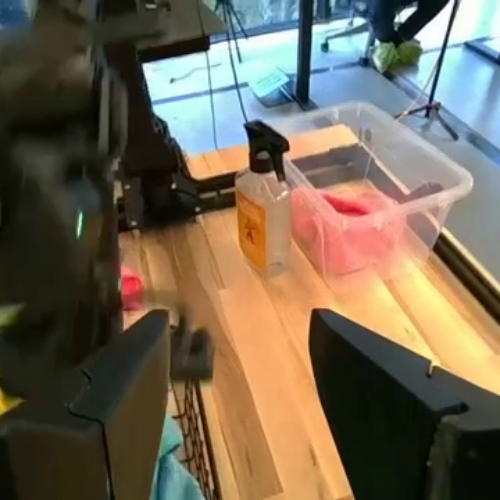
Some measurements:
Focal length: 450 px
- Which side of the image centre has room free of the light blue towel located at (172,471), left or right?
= right
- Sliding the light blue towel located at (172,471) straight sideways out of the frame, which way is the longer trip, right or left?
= right
